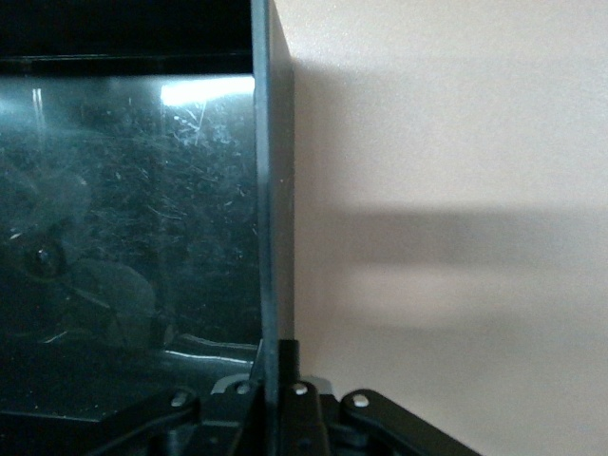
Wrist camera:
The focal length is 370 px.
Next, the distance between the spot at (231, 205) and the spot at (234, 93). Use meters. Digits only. 0.056
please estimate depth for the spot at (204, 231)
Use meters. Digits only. 0.196
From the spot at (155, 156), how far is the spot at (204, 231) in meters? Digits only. 0.046
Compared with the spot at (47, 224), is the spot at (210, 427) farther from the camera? Nope.
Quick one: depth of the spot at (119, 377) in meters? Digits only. 0.215
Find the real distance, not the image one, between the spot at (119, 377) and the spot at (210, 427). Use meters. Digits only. 0.153
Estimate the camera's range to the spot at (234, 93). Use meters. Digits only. 0.179
